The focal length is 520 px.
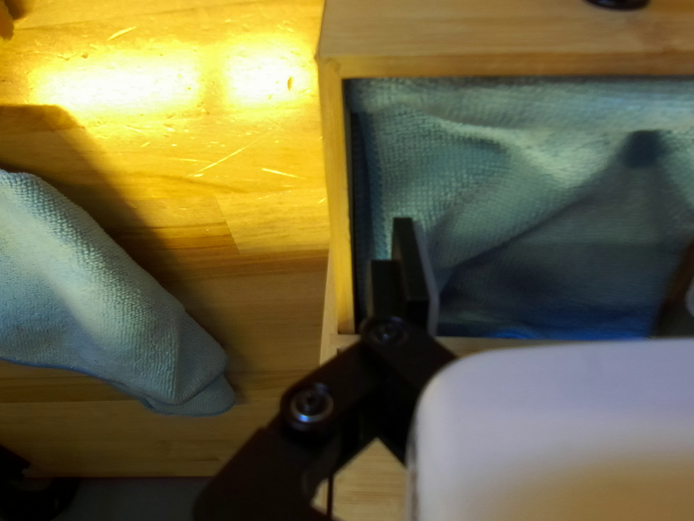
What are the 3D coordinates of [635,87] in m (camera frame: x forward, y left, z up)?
(0.124, -0.071, 0.043)

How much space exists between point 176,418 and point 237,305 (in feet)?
0.661

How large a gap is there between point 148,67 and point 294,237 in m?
0.111

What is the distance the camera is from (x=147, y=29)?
193 millimetres

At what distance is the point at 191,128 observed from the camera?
226 millimetres

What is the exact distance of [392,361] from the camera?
95 millimetres

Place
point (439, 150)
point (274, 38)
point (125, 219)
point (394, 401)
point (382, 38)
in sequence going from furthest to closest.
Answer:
point (125, 219)
point (274, 38)
point (439, 150)
point (382, 38)
point (394, 401)

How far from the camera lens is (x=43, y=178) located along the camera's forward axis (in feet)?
0.829

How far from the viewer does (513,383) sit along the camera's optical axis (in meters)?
0.072

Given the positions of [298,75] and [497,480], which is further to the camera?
[298,75]

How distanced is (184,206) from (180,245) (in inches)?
1.25

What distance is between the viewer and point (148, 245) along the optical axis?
288 millimetres

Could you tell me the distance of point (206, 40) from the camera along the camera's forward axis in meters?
0.195

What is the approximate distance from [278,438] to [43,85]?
19.9 centimetres

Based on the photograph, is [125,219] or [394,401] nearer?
[394,401]

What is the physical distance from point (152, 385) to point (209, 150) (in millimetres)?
156

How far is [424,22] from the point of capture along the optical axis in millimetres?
125

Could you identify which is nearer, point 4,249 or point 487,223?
point 487,223

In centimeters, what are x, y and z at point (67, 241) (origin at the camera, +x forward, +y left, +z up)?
(24.1, 13.3, 0.9)

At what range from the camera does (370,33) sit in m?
0.123

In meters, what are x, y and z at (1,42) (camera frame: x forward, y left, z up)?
(0.186, 0.128, 0.080)

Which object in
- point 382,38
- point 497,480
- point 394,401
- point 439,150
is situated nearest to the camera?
point 497,480
